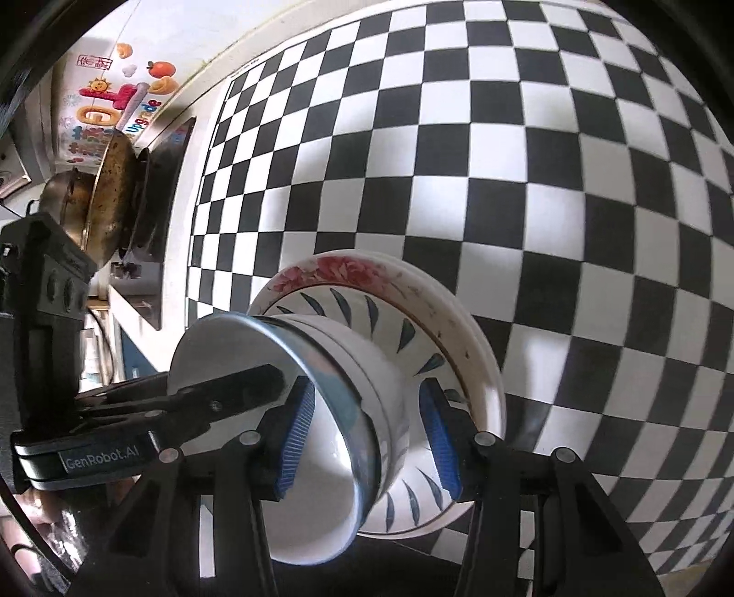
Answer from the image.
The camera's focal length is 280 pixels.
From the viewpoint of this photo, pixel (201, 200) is 288 millimeters away.
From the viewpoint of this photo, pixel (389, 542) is 187 millimeters away.
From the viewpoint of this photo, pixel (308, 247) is 205 millimeters away.
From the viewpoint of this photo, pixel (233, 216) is 250 millimeters away.
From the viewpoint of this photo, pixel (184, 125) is 339 millimeters away.
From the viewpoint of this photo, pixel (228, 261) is 255 millimeters away.
